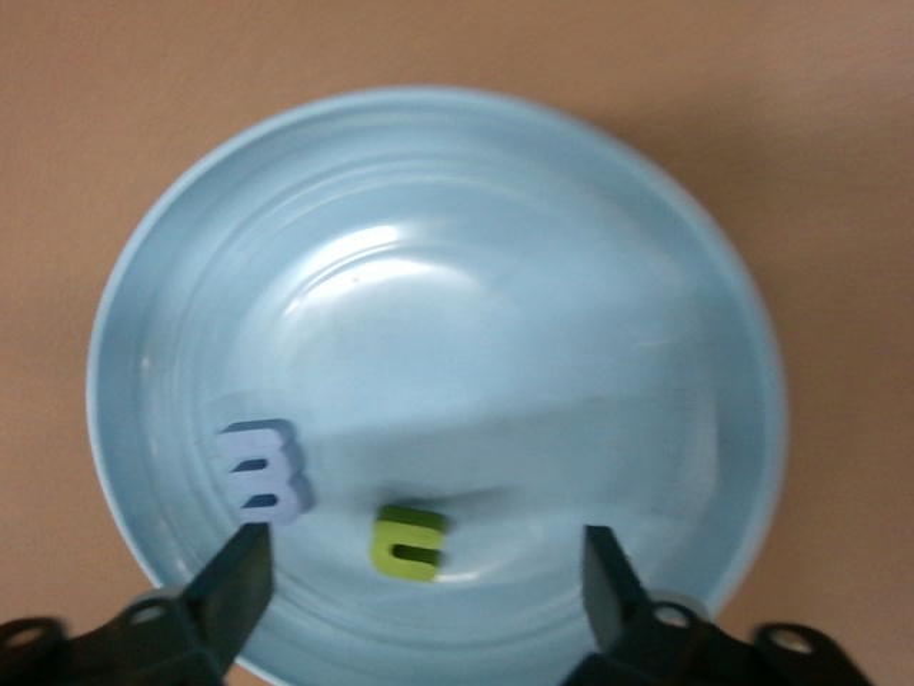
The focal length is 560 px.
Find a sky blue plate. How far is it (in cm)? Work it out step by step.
Position in the image: (429, 257)
Opposite edges: (87, 387), (781, 387)
Size in pixels = 781 - 87 = 694 px
Actual size: about 19.3 cm
Depth = focal length * actual size / size in pixels = 560 * 19.3 / 694 = 15.6 cm
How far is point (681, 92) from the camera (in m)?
0.15
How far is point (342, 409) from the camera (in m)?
0.18
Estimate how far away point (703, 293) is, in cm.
14.8
